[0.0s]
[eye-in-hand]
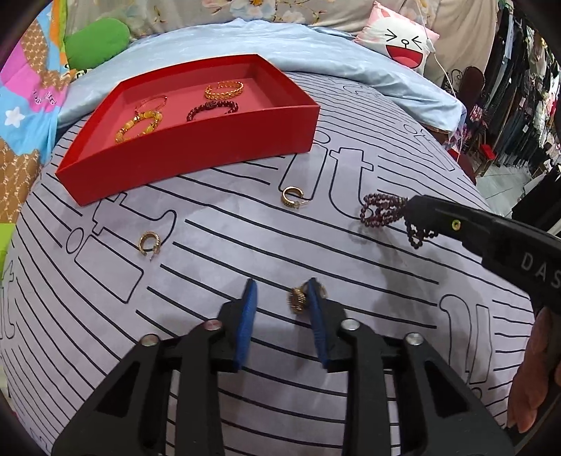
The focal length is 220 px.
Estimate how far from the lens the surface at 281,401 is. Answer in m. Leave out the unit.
0.093
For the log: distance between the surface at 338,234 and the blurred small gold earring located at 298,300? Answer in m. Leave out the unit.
0.058
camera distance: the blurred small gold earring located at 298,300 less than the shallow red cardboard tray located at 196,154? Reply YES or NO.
YES.
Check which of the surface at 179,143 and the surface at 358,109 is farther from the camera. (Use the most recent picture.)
surface at 358,109
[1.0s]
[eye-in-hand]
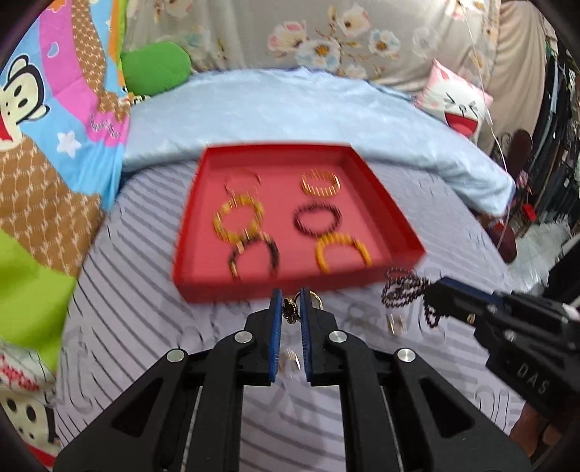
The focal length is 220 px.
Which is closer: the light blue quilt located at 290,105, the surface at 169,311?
surface at 169,311
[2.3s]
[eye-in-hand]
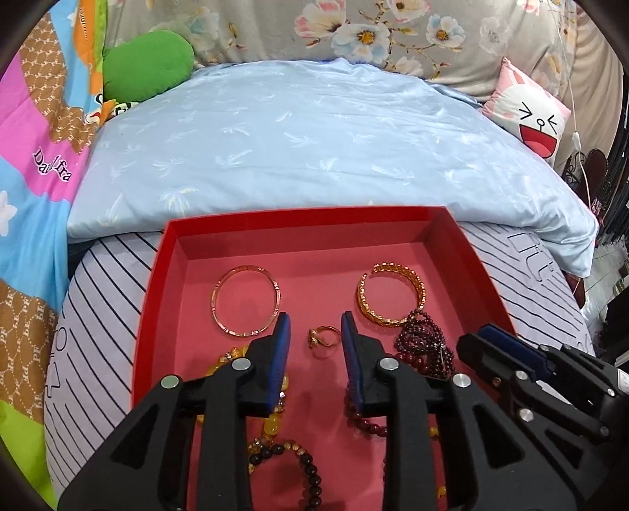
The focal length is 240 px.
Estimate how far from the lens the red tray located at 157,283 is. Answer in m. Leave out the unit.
0.139
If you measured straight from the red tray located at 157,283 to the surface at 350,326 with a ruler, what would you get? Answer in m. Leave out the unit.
0.128
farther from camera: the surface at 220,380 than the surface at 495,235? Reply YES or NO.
NO.
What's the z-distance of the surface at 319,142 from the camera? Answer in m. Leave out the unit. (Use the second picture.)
0.348
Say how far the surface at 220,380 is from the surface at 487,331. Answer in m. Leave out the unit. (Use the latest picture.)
0.150
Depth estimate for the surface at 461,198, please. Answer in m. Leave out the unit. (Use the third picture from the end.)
0.195
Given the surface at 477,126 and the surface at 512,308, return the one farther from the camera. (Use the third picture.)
surface at 477,126
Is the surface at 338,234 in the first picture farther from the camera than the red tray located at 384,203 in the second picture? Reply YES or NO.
NO.
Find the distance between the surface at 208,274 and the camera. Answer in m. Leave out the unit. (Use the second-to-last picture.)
0.222
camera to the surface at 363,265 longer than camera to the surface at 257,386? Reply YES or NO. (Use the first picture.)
YES.
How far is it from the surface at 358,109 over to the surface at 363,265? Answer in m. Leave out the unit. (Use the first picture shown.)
0.250
